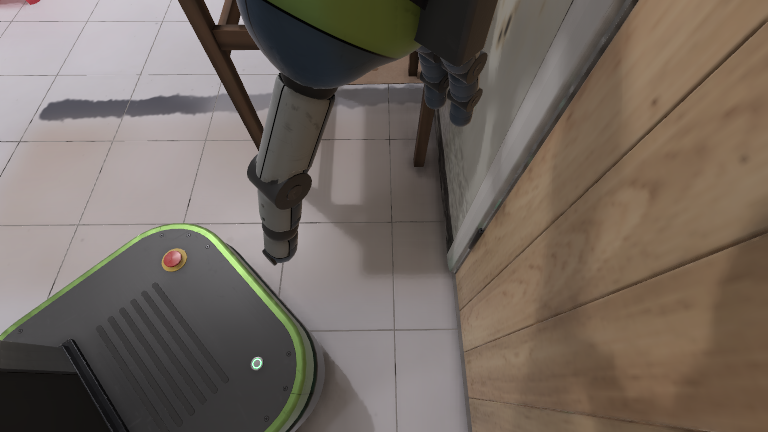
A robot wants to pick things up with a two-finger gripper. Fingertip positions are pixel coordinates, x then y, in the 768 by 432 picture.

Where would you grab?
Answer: [[163, 271], [184, 247]]

